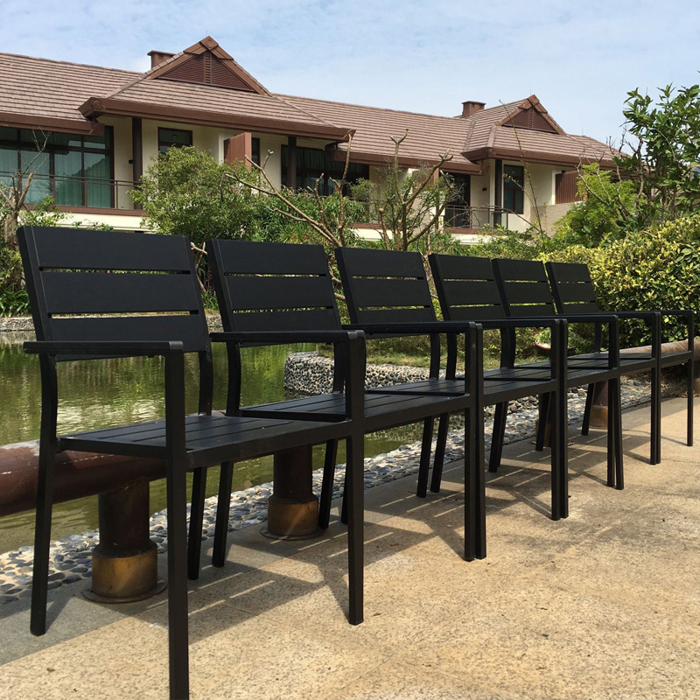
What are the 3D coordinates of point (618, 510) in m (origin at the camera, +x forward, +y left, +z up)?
(3.43, -1.11, -0.66)

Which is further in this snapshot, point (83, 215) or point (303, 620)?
point (83, 215)

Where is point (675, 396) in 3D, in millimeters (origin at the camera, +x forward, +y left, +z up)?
(6977, -2736, -393)

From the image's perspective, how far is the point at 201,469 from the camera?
2.82 metres

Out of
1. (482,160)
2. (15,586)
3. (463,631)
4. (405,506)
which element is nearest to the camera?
(463,631)

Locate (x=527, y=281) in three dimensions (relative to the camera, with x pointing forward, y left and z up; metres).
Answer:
(4.86, -1.04, 0.40)

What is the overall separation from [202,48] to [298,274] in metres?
24.0

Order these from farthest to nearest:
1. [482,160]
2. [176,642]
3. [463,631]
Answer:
1. [482,160]
2. [463,631]
3. [176,642]

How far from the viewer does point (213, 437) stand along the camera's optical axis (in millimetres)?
2102

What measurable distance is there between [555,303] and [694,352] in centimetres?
112

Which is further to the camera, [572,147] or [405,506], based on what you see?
[572,147]

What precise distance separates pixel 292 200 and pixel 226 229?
107 inches

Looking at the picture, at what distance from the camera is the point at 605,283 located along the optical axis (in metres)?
7.79

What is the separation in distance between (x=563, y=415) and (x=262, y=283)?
1320mm

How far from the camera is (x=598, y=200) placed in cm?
1205

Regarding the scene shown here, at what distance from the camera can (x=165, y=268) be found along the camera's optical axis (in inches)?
108

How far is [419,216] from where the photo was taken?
38.3 ft

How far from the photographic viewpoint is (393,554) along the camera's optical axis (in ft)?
9.42

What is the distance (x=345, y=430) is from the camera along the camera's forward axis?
2.32 metres

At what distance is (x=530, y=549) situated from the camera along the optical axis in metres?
2.91

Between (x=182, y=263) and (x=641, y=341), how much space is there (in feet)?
19.6

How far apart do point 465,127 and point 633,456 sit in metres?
29.4
